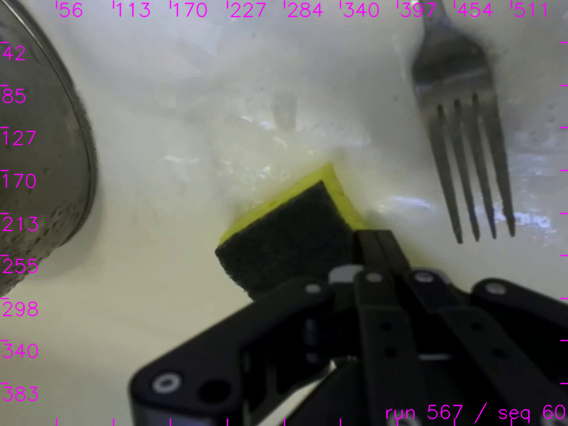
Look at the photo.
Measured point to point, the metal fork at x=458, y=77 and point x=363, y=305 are 9.8 cm apart.
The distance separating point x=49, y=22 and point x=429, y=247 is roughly 20.2 cm.
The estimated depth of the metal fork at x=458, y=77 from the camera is 15.7 cm.
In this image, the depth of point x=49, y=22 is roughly 20.0 cm.
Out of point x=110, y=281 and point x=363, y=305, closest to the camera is point x=363, y=305.
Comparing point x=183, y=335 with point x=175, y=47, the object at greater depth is point x=183, y=335.
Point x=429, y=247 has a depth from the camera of 20.1 cm.
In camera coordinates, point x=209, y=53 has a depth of 18.4 cm.
